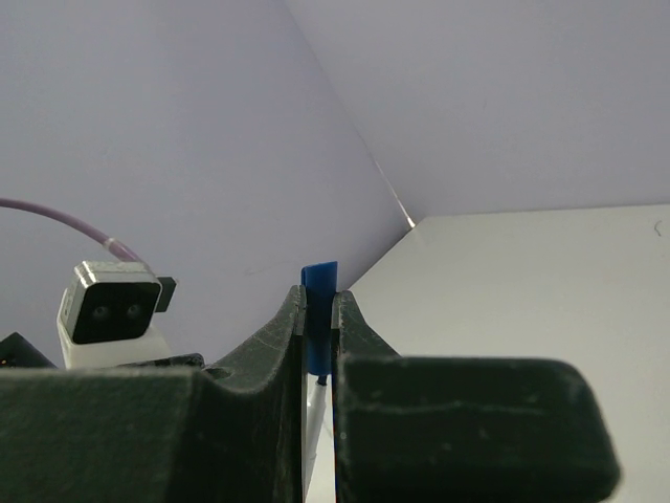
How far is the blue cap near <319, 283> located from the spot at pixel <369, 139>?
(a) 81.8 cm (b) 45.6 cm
a
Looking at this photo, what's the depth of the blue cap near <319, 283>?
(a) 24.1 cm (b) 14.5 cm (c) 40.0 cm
b
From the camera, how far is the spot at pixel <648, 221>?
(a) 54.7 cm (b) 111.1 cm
a
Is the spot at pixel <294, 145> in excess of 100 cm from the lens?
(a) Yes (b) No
b
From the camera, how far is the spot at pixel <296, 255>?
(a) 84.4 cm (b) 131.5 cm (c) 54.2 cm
a
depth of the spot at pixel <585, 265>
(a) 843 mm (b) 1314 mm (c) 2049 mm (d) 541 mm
d
